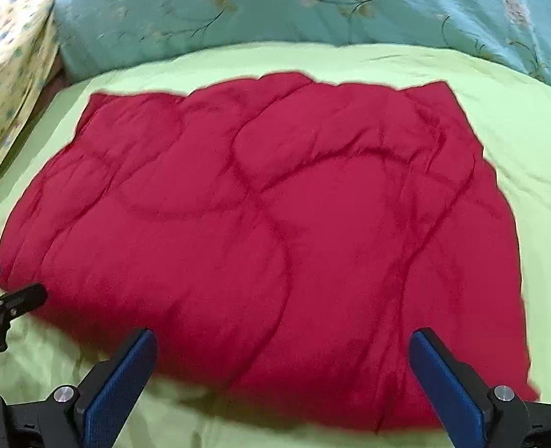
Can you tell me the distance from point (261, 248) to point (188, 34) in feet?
1.888

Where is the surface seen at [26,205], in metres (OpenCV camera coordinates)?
(-0.279, -0.025, 0.255)

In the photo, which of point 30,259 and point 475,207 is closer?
point 475,207

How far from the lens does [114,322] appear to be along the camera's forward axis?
0.158 meters

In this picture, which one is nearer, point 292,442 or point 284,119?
point 292,442

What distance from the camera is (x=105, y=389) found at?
0.066 m

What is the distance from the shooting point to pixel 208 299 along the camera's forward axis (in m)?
0.152

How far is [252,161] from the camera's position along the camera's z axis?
21.4 centimetres

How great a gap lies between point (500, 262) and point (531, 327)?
4.38 inches

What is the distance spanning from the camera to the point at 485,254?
0.485 ft

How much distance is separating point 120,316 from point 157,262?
0.133 feet

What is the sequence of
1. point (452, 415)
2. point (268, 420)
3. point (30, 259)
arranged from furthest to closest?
point (30, 259) → point (268, 420) → point (452, 415)

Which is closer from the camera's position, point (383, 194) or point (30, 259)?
point (383, 194)

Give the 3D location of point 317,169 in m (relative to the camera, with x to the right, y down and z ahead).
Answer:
(0.028, -0.036, 0.198)

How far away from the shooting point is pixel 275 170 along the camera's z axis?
0.204 meters

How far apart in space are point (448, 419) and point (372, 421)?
70 mm

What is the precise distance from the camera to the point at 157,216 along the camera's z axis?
0.631ft

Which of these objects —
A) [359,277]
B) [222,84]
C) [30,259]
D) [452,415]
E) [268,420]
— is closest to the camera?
[452,415]

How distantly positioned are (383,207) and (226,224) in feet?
0.313

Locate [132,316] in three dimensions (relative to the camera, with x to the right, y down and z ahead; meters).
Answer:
(-0.082, 0.052, 0.154)

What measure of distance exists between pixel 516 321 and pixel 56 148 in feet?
2.372

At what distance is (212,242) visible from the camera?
173mm

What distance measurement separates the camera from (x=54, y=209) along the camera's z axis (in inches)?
9.02
